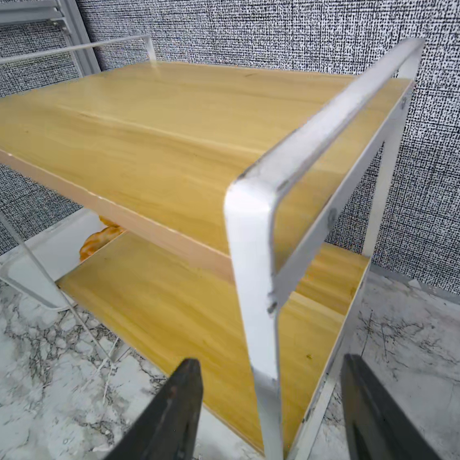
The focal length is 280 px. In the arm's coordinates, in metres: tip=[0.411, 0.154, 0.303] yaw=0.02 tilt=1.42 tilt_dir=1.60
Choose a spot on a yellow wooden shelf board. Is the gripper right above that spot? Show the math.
Yellow wooden shelf board: at (164, 302)
Spot straight below the gripper: (272, 374)
Offset right in the picture ≈ -0.115 m
Offset up in the picture ≈ 0.132 m
Picture right, in the arm's axes = (cos(yaw), sin(yaw)) = (cos(0.02), sin(0.02)) = (1.000, 0.020)
Picture up, in the arm's axes = (-sin(yaw), cos(yaw)) = (-0.020, 1.000)
Move = offset right × picture right + offset up × picture up = -0.115 × (1.000, 0.020) + 0.132 × (-0.020, 1.000) = (-0.118, 0.130) m
New position = tip + move = (0.411, 0.154) + (-0.118, 0.130) = (0.293, 0.284) m
Distance to move = √((-0.118)² + 0.130²) = 0.176 m
Lined up (within 0.02 m)? 0.176 ≥ 0.02, so no
